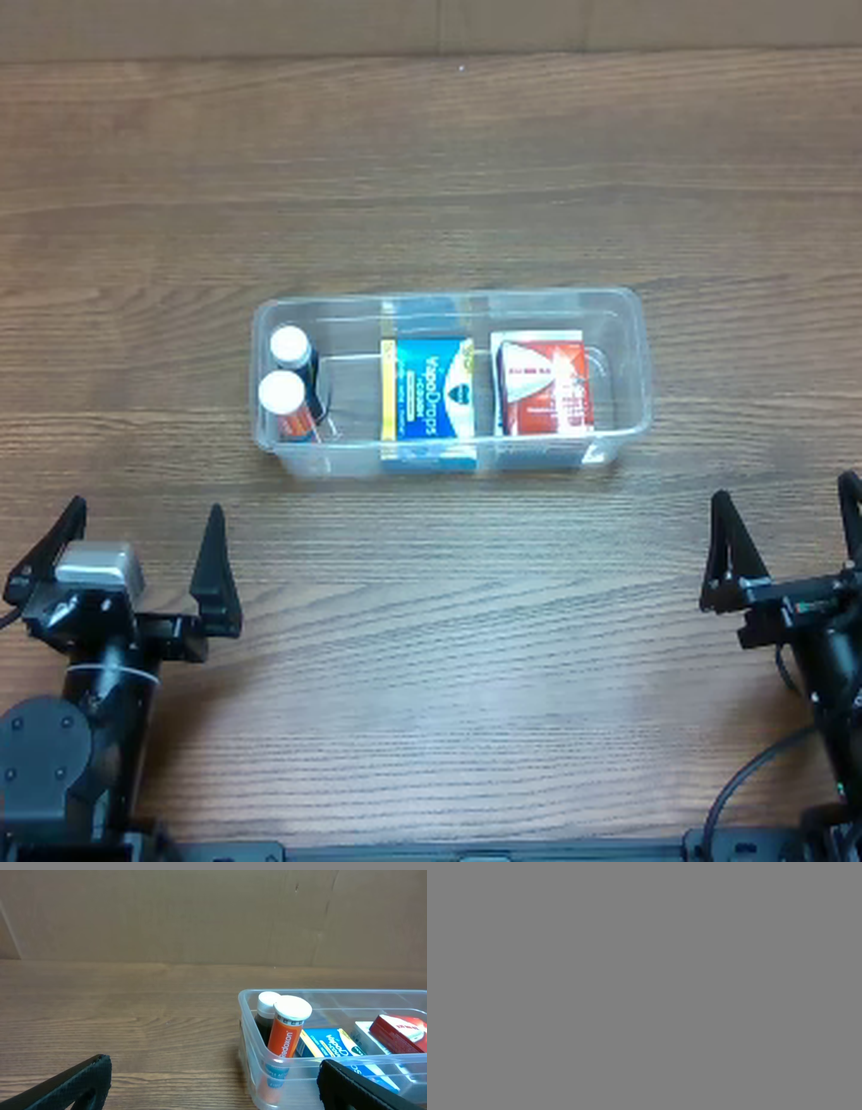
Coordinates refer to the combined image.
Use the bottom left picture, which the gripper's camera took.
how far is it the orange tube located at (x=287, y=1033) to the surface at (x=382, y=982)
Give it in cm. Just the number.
56.8
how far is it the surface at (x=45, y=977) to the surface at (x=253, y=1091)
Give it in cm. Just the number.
51.7
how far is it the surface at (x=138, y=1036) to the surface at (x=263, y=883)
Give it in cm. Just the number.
45.5
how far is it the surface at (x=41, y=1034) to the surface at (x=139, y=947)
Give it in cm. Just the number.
30.9
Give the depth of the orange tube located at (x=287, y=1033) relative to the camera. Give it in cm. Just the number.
20.2
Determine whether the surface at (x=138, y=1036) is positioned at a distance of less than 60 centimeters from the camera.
yes
